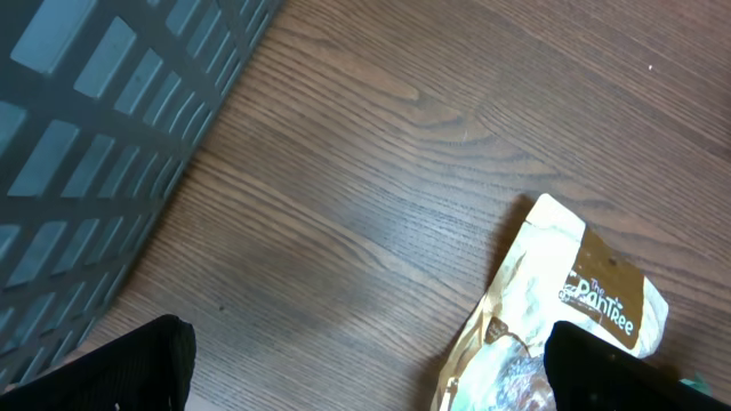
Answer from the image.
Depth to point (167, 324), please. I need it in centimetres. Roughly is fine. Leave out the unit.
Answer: 9
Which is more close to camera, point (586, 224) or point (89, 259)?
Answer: point (89, 259)
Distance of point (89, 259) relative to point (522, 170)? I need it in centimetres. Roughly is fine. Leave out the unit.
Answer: 30
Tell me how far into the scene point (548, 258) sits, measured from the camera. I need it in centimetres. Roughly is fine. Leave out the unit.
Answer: 27
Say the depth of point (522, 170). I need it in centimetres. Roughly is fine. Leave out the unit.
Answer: 30
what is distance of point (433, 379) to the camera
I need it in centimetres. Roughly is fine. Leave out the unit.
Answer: 29
